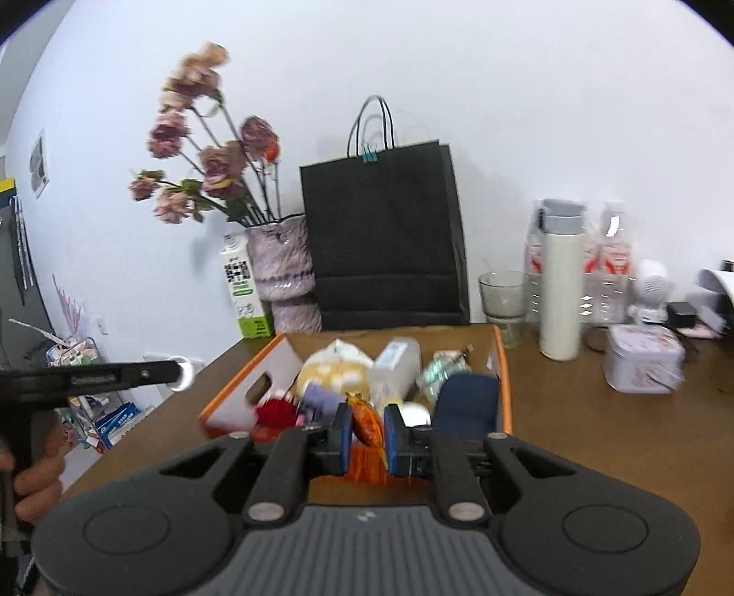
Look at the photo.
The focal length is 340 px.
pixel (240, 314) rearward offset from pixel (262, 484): 0.636 m
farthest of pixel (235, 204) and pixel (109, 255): Pixel (109, 255)
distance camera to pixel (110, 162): 0.787 m
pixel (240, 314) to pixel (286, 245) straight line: 0.215 m
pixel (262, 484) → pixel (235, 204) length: 0.602 m
